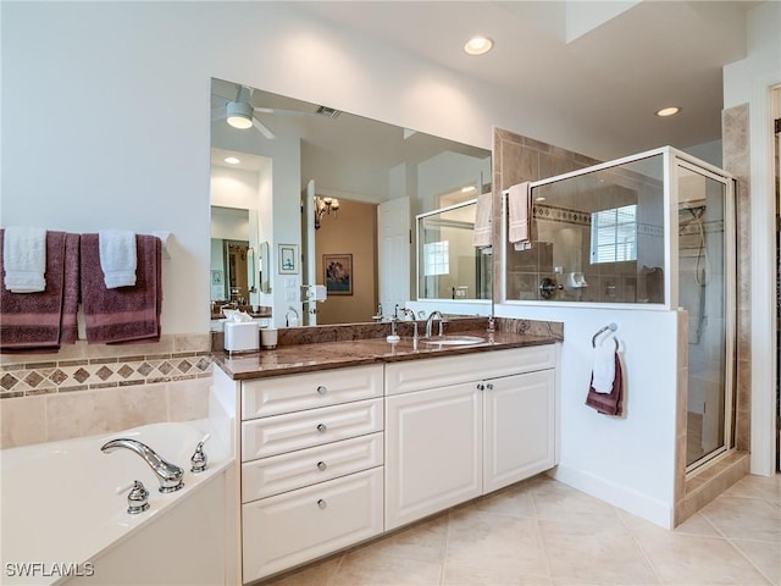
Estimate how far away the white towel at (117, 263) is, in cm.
150.8
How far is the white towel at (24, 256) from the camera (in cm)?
138.4
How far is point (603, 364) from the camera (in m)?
2.035
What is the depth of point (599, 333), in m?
2.098
